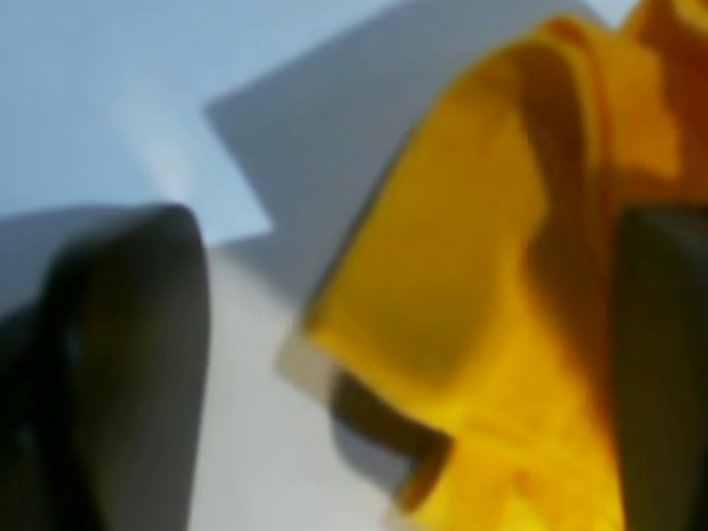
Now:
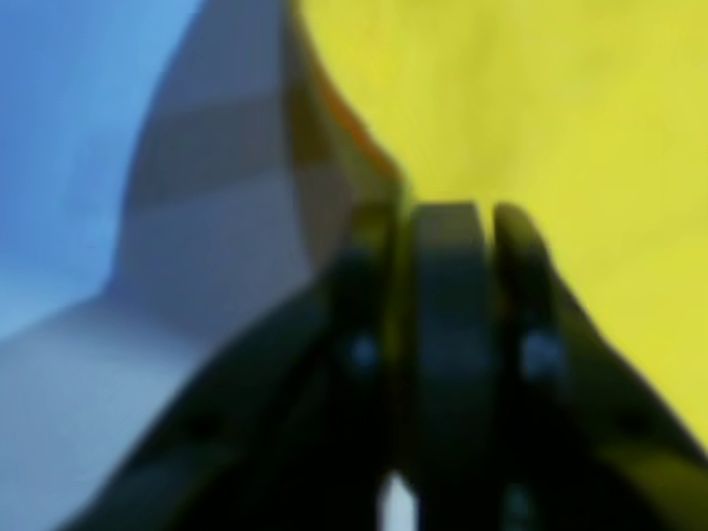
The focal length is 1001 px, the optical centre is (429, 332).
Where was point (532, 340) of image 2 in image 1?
on the gripper
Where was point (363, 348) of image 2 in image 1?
on the gripper
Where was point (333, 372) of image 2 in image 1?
on the gripper
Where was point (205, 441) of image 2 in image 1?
on the gripper
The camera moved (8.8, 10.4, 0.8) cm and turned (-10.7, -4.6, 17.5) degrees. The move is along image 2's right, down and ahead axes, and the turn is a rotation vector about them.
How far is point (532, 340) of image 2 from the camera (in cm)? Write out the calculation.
In image 1: it moves with the camera, so can't triangulate
Depth by eye ≈ 9.5 cm
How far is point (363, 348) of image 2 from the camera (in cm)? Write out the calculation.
In image 1: it moves with the camera, so can't triangulate
Depth by eye ≈ 9.6 cm
